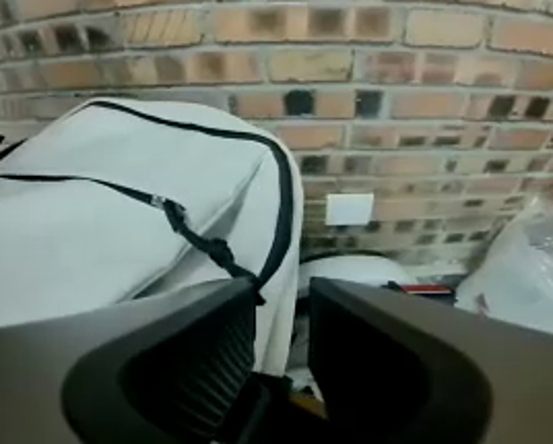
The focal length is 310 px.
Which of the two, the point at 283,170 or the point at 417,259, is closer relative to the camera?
the point at 283,170

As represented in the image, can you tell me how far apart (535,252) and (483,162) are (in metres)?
0.204

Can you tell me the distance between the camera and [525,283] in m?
0.505

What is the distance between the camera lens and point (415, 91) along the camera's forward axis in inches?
15.30

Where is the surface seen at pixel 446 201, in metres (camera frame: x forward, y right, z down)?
(0.574, 0.334, -0.027)

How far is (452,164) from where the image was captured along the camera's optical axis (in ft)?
1.622

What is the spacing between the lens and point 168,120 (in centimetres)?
28.1

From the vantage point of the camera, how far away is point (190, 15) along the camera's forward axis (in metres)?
0.320

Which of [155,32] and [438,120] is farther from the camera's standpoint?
[438,120]

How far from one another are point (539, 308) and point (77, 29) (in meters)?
0.862

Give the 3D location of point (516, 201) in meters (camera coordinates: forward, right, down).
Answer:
(0.570, 0.507, -0.015)

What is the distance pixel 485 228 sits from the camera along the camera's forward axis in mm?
645

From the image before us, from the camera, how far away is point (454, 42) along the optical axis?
1.052 ft

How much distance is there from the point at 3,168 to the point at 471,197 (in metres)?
0.720

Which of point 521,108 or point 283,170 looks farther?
point 521,108

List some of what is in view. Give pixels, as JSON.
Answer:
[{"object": "black pull cord", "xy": [168, 211]}]

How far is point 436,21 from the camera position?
302 millimetres

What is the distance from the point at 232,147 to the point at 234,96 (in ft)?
0.719
